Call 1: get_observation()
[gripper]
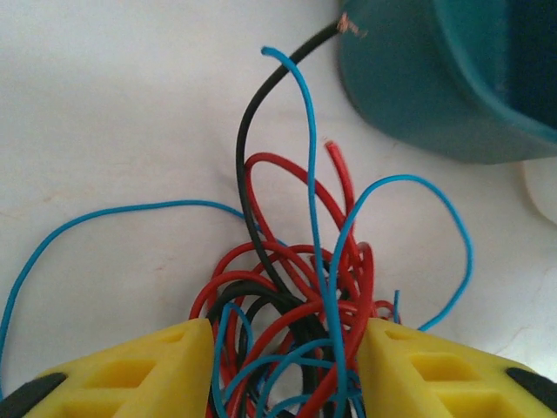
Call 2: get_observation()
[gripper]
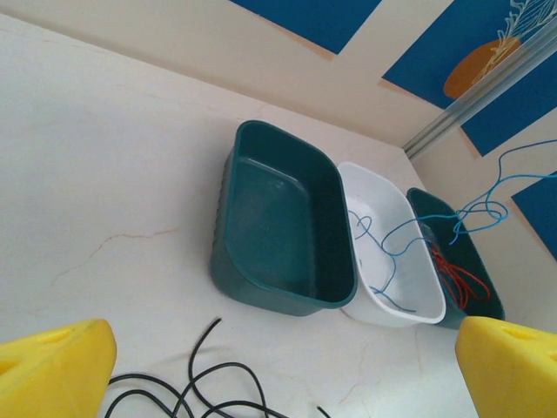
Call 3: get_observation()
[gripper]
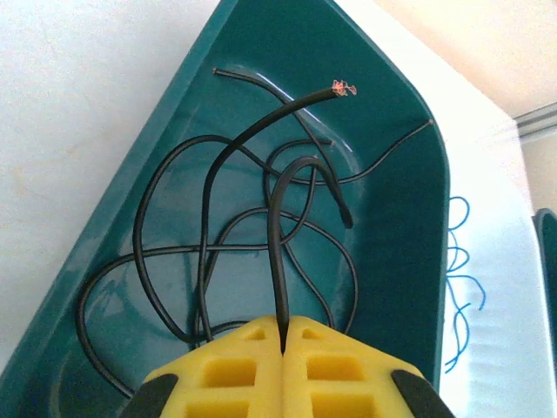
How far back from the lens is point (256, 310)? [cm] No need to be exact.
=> 18 centimeters
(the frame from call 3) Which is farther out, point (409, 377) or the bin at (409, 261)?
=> the bin at (409, 261)
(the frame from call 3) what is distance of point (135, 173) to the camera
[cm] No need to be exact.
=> 10 centimeters
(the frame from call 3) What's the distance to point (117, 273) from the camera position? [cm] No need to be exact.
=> 14 centimeters
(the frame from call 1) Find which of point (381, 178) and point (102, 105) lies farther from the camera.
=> point (381, 178)
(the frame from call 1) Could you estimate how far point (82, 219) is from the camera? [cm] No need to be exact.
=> 11 centimeters
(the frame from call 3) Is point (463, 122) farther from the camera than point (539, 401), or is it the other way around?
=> point (463, 122)
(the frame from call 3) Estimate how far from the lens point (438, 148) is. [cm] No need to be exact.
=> 21 centimeters
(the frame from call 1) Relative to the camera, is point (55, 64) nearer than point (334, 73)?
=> yes
